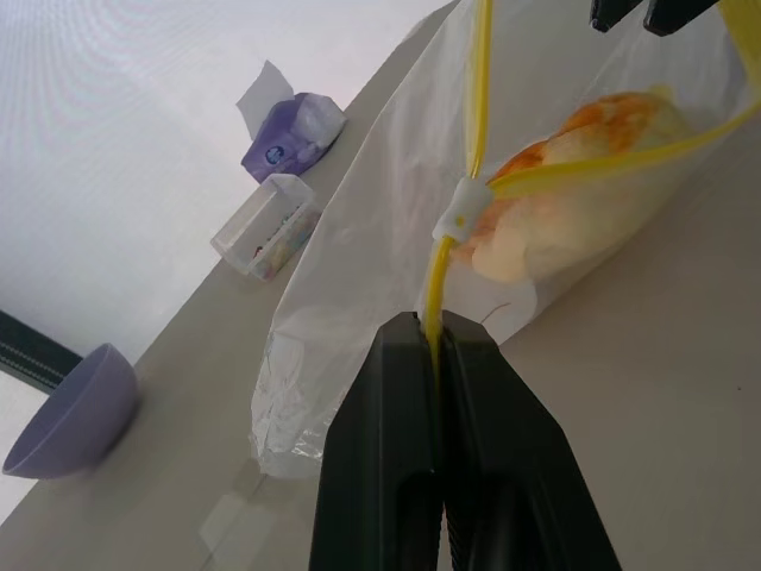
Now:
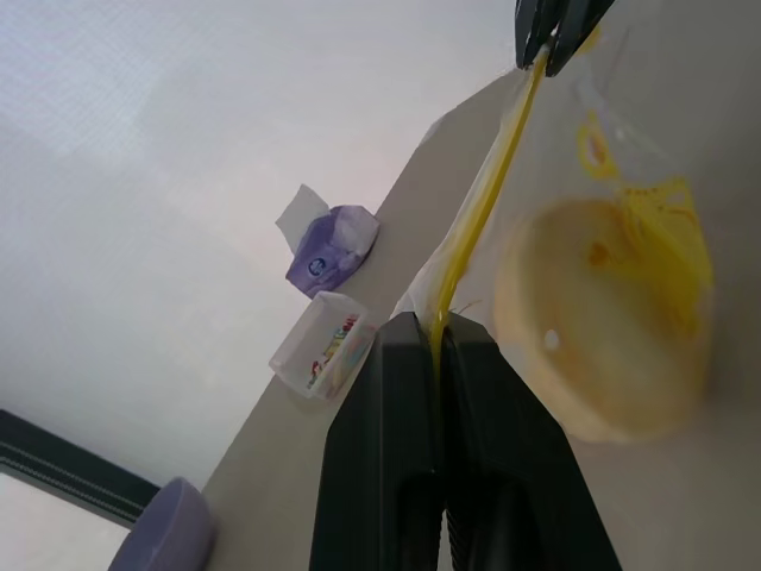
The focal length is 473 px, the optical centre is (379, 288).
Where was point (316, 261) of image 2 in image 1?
[274, 148]
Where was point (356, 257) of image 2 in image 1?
[316, 149]
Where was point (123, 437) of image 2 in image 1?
[51, 307]
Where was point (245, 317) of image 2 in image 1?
[194, 202]
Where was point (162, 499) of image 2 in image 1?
[85, 364]
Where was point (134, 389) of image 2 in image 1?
[67, 260]
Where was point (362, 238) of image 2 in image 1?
[325, 130]
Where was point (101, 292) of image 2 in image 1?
[34, 149]
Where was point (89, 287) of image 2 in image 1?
[20, 141]
